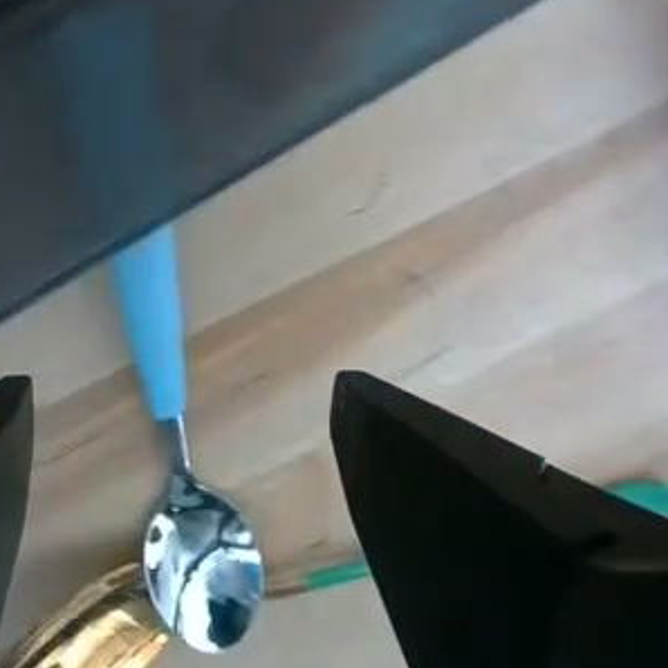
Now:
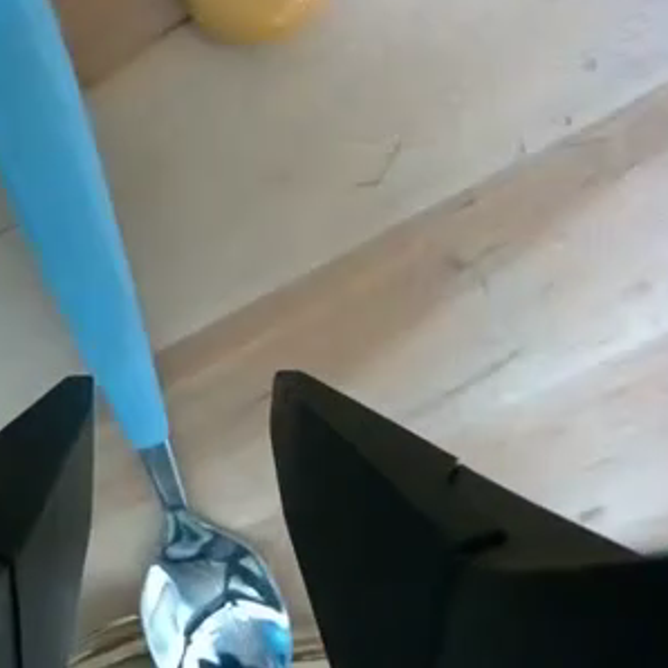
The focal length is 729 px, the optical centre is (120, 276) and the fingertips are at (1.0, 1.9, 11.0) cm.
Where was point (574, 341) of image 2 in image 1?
[493, 336]
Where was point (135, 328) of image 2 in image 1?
[173, 321]
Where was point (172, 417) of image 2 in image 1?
[189, 394]
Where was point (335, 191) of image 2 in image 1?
[332, 217]
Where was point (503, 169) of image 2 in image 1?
[453, 206]
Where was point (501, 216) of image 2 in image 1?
[446, 242]
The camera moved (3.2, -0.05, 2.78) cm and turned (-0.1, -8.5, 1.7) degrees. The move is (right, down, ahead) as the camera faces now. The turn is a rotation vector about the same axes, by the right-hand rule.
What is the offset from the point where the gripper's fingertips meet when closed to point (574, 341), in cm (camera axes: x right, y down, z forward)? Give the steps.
Match in image 1: (493, 336)
Lens distortion: small
Corrected for the turn = (493, 336) rotated by (0.1, 8.5, -1.7) degrees = (644, 327)
Disparity in x = 644 - 574 = 70 px
Pixels from centre = 644 - 120 = 524 px
Depth = (focal length * move right - pixels from centre * move ahead) / disparity = (729 * 3.2 - 524 * 2.78) / 70 = (2332.8 - 1456.72) / 70 = 876.08 / 70 = 12.5 cm
Right of the camera = (x - centre x) * depth / focal length = (574 - 120) * 12.5 / 729 = 7.8 cm
Down from the camera = (y - centre y) * depth / focal length = (341 - 276) * 12.5 / 729 = 1.1 cm
Offset = (right, down, depth) - fingertips = (7.8, 1.1, 12.5) - (1.0, 1.9, 11.0) = (6.8, -0.8, 1.5) cm
Would the fingertips close on that exact spot? no
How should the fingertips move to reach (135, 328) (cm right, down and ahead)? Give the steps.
Match in image 1: (173, 321)
Lens distortion: small
Corrected for the turn = (173, 321) rotated by (0.1, 8.5, -1.7) degrees = (285, 317)
Disparity in x = 285 - 135 = 150 px
Pixels from centre = 285 - 120 = 165 px
Depth = (focal length * move right - pixels from centre * move ahead) / disparity = (729 * 3.2 - 165 * 2.78) / 150 = (2332.8 - 458.7) / 150 = 1874.1 / 150 = 12.5 cm
Right of the camera = (x - centre x) * depth / focal length = (135 - 120) * 12.5 / 729 = 0.3 cm
Down from the camera = (y - centre y) * depth / focal length = (328 - 276) * 12.5 / 729 = 0.9 cm
Offset = (right, down, depth) - fingertips = (0.3, 0.9, 12.5) - (1.0, 1.9, 11.0) = (-0.7, -1.0, 1.5) cm
Would the fingertips close on that exact spot? no
